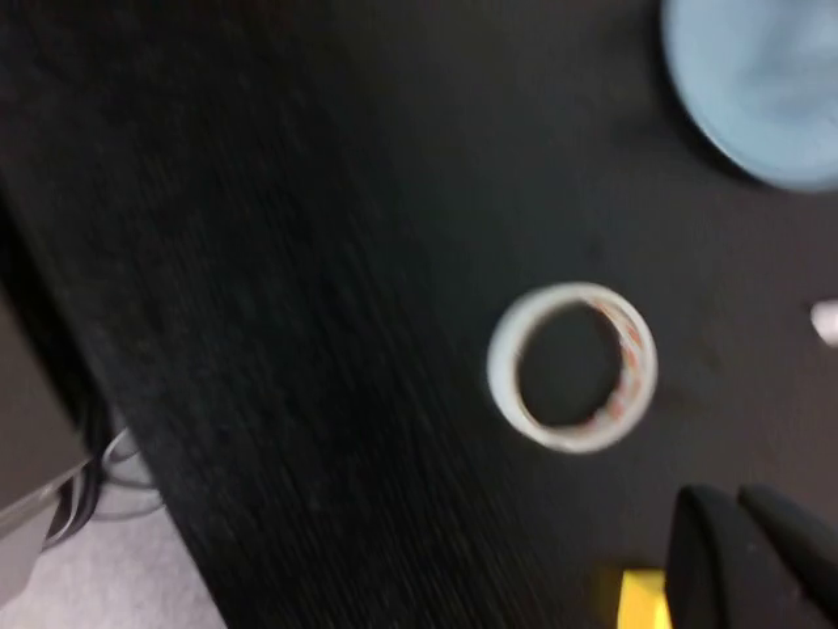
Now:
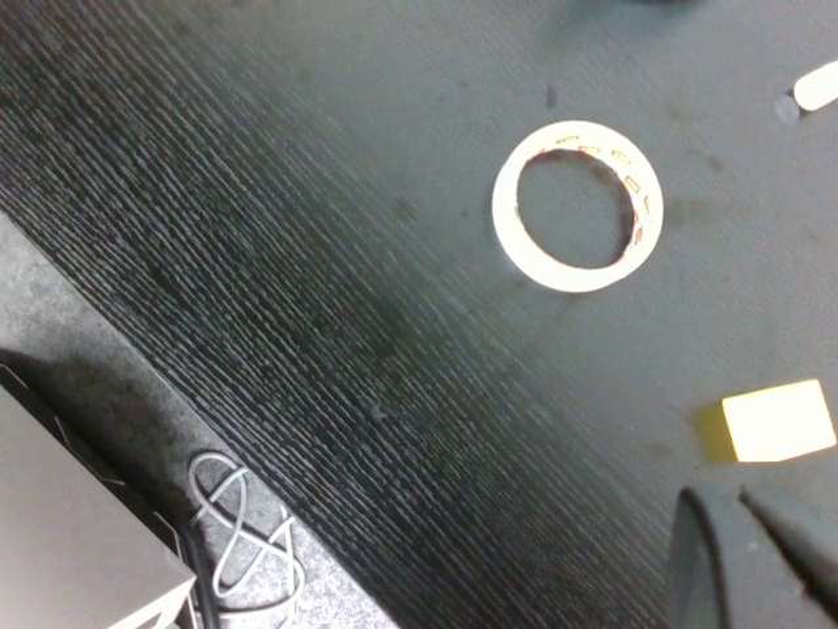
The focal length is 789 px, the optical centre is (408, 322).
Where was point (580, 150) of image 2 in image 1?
[599, 314]
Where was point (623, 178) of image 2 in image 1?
[626, 351]
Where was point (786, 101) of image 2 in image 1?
[803, 322]
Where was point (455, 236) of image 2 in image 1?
[449, 357]
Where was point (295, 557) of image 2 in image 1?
hidden
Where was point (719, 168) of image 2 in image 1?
[715, 366]
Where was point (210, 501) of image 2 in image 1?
hidden
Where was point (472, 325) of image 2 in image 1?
[431, 447]
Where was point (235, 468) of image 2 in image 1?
hidden
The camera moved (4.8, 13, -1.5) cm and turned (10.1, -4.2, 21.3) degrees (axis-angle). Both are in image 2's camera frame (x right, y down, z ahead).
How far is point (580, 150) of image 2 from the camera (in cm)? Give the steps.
In image 1: (599, 314)
Lens distortion: small
Corrected for the turn = (599, 314) rotated by (-10.1, 4.2, -21.3) degrees = (671, 370)
Shift in y = 370 − 150 = 220 px
Pixels from centre = 370 − 322 = 48 px
Depth = (focal length × move down − pixels from centre × move ahead) ÷ shift = (789 × 13 − 48 × (-1.5)) ÷ 220 = (10257 − (-72)) ÷ 220 = 10329 ÷ 220 = 47.0 cm
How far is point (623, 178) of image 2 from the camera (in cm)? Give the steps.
In image 1: (626, 351)
Lens distortion: small
Corrected for the turn = (626, 351) rotated by (-10.1, 4.2, -21.3) degrees = (713, 396)
Shift in y = 396 − 178 = 218 px
Pixels from centre = 396 − 322 = 74 px
Depth = (focal length × move down − pixels from centre × move ahead) ÷ shift = (789 × 13 − 74 × (-1.5)) ÷ 218 = (10257 − (-111)) ÷ 218 = 10368 ÷ 218 = 47.6 cm
